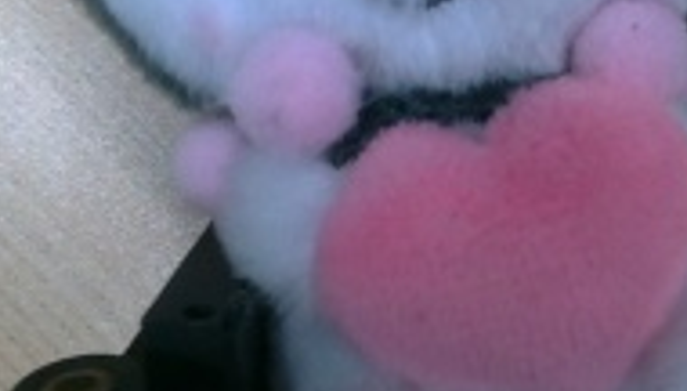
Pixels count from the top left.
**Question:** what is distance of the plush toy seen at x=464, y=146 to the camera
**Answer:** 0.059 meters

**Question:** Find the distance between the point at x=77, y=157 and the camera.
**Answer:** 0.114 meters

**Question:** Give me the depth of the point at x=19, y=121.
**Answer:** 0.115 meters

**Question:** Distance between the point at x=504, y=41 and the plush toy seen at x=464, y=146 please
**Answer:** 0.009 meters

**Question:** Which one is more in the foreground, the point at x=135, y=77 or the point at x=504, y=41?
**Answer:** the point at x=504, y=41

